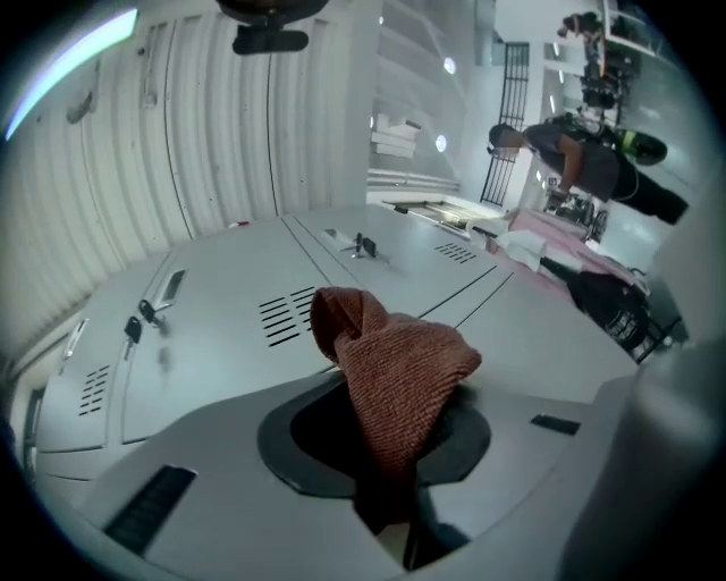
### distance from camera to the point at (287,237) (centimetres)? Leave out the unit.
30.8

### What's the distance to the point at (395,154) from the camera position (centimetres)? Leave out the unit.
284.8

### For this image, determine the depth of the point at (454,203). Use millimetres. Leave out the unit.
3820

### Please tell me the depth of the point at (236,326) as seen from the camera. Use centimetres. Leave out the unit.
14.2

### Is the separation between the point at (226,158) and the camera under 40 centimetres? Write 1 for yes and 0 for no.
0

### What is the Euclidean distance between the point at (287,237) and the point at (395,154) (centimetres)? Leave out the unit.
368.9

